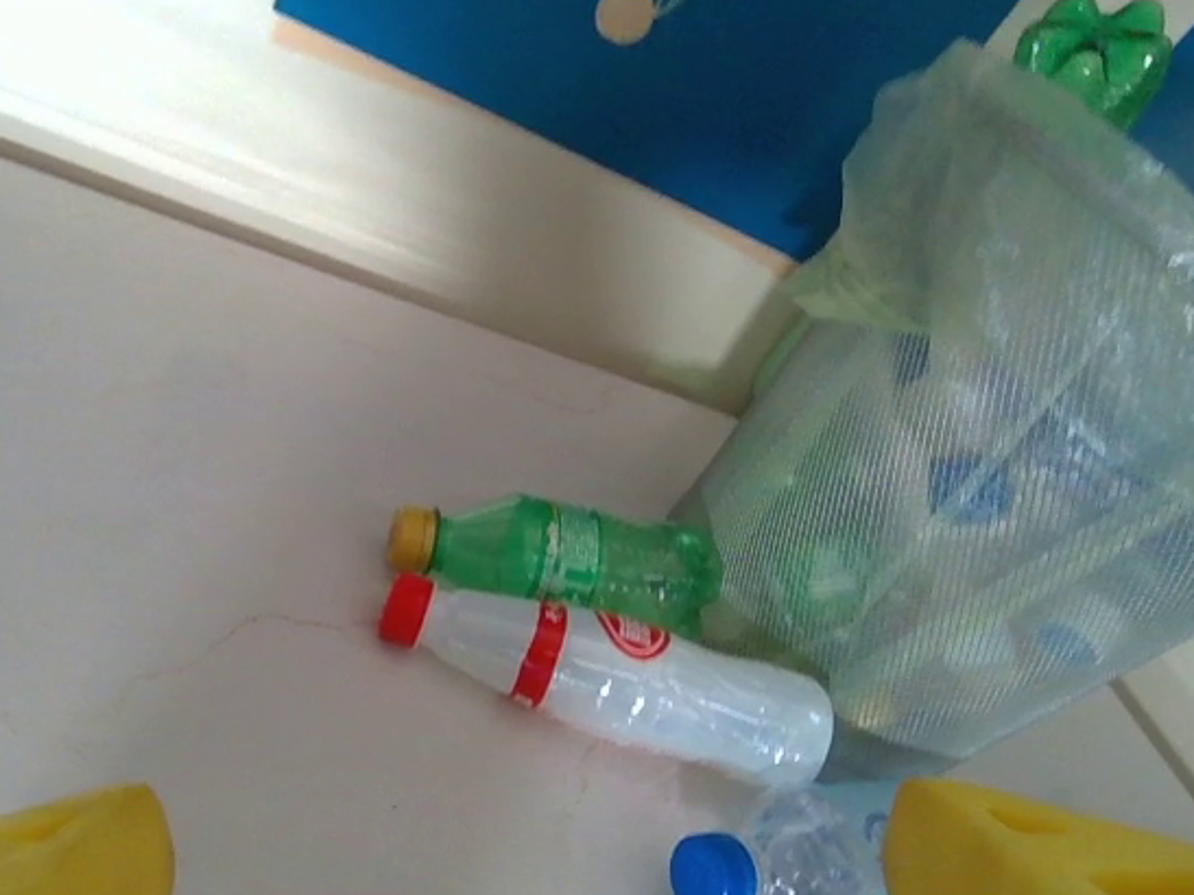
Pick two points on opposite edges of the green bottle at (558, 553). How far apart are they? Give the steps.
Real size ≈ 16.6 cm
Endpoints: (395, 518), (719, 588)
Size in the image = √((719 − 395)² + (588 − 518)²) = 331 px
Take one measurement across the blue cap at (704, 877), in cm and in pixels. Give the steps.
Real size ≈ 3.4 cm
Endpoints: (671, 883), (757, 869)
Size in the image = √((757 − 671)² + (883 − 869)²) = 87 px
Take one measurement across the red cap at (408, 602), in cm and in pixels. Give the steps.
Real size ≈ 3.1 cm
Endpoints: (394, 645), (418, 574)
Size in the image = √((418 − 394)² + (645 − 574)²) = 75 px
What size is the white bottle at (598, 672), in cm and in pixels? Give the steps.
Real size ≈ 20.2 cm
Endpoints: (388, 604), (828, 747)
Size in the image = √((828 − 388)² + (747 − 604)²) = 463 px
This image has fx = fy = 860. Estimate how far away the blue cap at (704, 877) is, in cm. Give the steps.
Distance = focal length × real size ÷ size in the image = 860 × 3.4 ÷ 87 = 33.6 cm
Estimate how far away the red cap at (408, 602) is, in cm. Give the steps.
Distance = focal length × real size ÷ size in the image = 860 × 3.1 ÷ 75 = 35.5 cm
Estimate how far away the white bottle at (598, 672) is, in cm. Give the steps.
Distance = focal length × real size ÷ size in the image = 860 × 20.2 ÷ 463 = 37.5 cm
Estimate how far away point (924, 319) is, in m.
0.348
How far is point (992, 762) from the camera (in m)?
0.537
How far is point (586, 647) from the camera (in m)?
0.361
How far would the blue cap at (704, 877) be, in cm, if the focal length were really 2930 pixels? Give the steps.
Distance = focal length × real size ÷ size in the image = 2930 × 3.4 ÷ 87 = 114.5 cm
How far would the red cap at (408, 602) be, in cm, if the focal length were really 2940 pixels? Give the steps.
Distance = focal length × real size ÷ size in the image = 2940 × 3.1 ÷ 75 = 121.5 cm
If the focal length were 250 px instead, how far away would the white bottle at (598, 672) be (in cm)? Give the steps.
Distance = focal length × real size ÷ size in the image = 250 × 20.2 ÷ 463 = 10.9 cm
